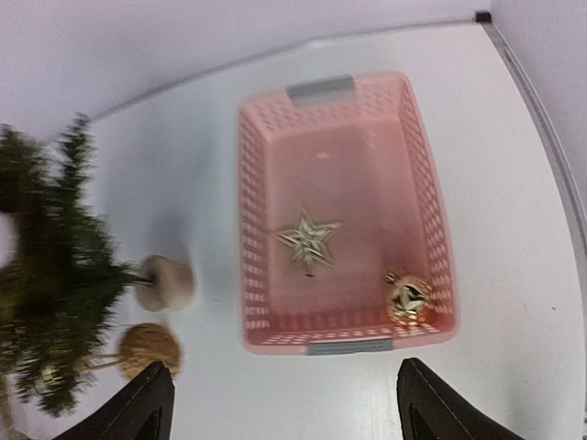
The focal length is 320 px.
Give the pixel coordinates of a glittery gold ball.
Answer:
[147, 350]

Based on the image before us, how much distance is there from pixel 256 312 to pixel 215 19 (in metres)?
0.436

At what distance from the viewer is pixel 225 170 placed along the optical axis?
1.510 ft

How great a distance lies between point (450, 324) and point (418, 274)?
9.4 centimetres

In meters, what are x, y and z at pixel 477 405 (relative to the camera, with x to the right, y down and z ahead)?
(0.226, 0.220, 0.283)

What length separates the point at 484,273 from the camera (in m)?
0.325

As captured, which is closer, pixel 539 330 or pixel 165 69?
pixel 539 330

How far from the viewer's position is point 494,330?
30.4 cm

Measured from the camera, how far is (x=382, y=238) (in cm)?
37.0

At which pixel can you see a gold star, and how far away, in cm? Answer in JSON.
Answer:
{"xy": [308, 241], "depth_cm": 39.4}

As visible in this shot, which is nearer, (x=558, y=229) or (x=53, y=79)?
(x=558, y=229)

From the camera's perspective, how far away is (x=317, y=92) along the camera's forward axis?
0.362 m

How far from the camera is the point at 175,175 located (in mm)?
485

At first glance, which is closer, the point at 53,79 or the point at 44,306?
the point at 44,306

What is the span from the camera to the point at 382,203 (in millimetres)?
381

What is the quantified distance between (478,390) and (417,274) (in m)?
0.167

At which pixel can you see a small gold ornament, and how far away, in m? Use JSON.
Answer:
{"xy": [408, 295], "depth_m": 0.314}

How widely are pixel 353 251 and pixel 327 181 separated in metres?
0.098

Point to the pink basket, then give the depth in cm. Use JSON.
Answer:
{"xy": [257, 215], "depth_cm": 38.3}

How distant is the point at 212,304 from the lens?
1.338 feet

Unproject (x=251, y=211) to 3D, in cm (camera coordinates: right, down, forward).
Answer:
(-4.2, -1.1, 37.0)
